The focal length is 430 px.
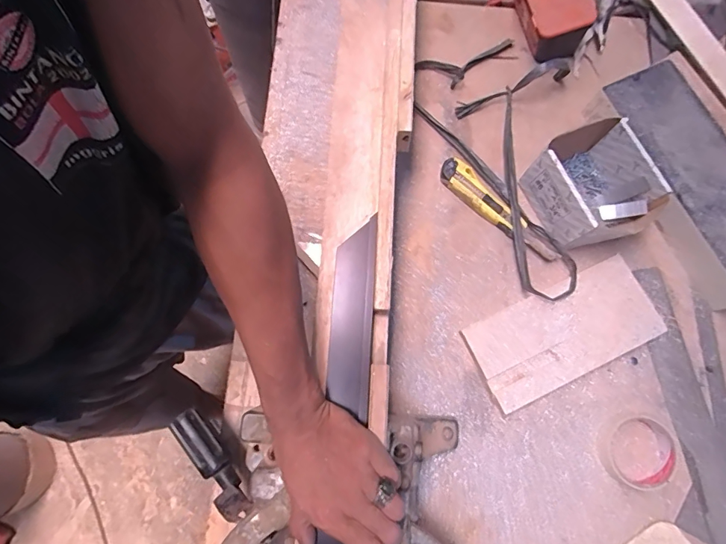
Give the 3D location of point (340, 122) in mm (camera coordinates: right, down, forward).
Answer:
(-27, -185, 527)

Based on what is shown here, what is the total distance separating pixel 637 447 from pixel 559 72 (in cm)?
52.9

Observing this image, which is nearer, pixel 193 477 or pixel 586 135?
pixel 586 135

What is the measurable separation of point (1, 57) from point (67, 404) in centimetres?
45.6

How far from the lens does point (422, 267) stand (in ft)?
1.931

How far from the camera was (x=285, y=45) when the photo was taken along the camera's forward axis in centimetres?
66.7

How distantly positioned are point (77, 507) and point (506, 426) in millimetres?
1252

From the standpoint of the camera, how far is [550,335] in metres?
0.553

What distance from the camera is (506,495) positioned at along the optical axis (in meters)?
0.520

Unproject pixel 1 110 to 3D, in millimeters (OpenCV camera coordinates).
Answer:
(-169, -76, 200)

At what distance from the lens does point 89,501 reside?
3.911ft

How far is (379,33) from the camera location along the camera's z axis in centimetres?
56.5

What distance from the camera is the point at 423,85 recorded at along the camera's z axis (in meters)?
0.642

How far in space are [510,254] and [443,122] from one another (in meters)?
0.220

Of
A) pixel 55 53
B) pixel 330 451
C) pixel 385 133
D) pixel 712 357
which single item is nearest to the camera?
pixel 55 53

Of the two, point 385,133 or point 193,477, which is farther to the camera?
point 193,477

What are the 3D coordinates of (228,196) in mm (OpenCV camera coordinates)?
(-100, -56, 319)

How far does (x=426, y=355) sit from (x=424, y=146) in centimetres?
30.1

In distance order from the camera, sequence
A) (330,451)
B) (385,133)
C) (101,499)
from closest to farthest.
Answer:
(330,451), (385,133), (101,499)

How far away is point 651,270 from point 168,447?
128.4 cm

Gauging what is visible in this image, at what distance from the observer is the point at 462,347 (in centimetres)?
56.2

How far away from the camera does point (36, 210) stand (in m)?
0.256
